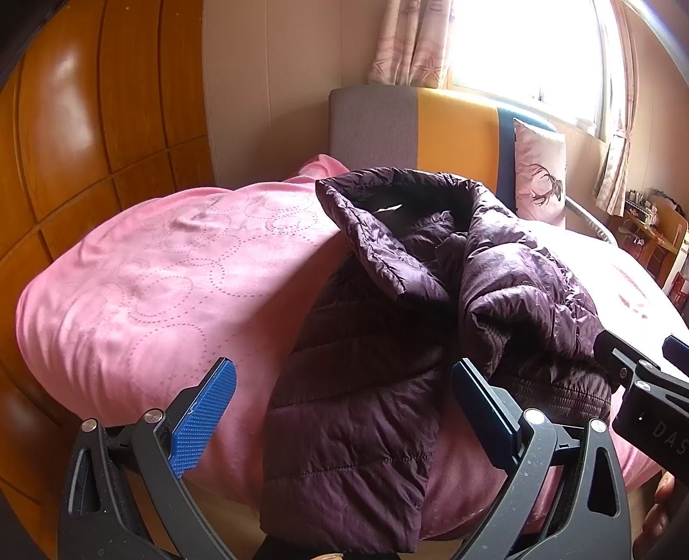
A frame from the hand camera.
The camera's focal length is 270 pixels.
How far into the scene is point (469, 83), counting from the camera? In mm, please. Around 1049 millimetres.
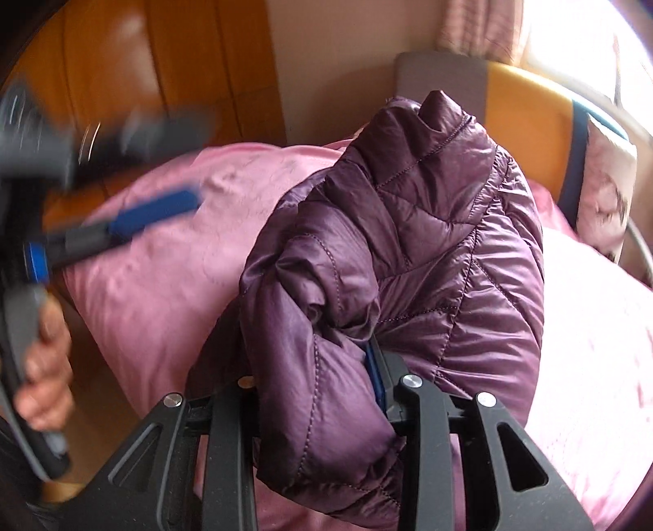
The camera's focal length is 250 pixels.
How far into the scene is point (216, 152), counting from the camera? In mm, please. Around 706 millimetres.
